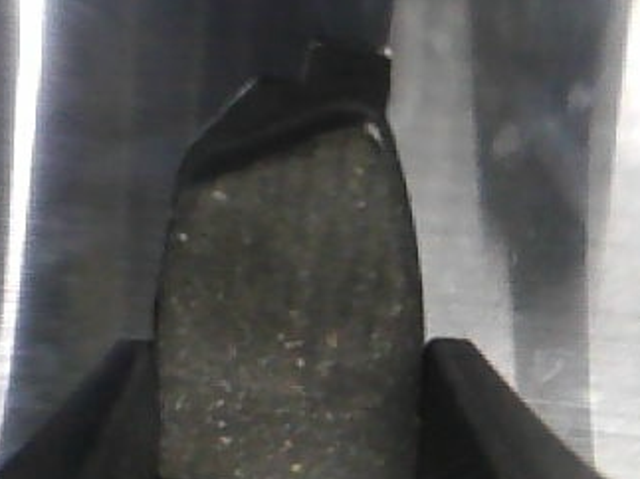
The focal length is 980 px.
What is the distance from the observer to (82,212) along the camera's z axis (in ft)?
0.720

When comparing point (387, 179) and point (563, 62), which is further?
point (563, 62)

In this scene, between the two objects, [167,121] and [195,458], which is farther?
[167,121]

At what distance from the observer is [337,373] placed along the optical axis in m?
0.120

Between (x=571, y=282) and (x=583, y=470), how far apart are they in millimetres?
134

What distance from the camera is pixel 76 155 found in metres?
0.217

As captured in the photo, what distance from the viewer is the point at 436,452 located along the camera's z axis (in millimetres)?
111

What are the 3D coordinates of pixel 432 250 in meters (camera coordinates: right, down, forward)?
(0.025, 0.002, 0.218)

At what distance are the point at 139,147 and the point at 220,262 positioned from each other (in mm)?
102

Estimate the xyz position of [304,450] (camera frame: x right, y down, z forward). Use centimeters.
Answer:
(-0.2, 2.5, 11.7)

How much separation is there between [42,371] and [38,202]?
38 mm

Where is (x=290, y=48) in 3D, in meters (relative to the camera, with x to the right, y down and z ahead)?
(-0.006, -0.041, 0.208)

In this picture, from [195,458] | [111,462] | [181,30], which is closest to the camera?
[111,462]

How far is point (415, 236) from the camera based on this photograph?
0.124 meters

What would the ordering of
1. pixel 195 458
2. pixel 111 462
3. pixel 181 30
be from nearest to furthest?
pixel 111 462, pixel 195 458, pixel 181 30

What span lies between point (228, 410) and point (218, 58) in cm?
11.2

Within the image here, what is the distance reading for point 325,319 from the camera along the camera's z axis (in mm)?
122

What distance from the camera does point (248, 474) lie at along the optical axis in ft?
0.381

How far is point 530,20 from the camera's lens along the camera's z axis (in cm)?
21.0

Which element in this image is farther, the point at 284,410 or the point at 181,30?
the point at 181,30

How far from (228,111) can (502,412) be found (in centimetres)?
6.0

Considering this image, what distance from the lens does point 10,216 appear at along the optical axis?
218 mm

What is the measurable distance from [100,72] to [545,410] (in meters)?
0.125
